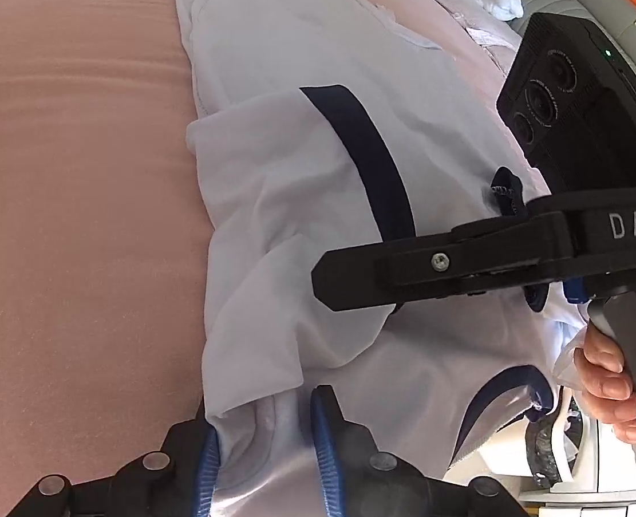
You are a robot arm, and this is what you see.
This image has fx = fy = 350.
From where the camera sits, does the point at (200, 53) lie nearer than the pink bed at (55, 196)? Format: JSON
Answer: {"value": false}
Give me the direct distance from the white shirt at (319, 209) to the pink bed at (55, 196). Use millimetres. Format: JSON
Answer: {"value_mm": 101}
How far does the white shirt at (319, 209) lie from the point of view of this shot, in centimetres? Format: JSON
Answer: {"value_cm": 12.5}
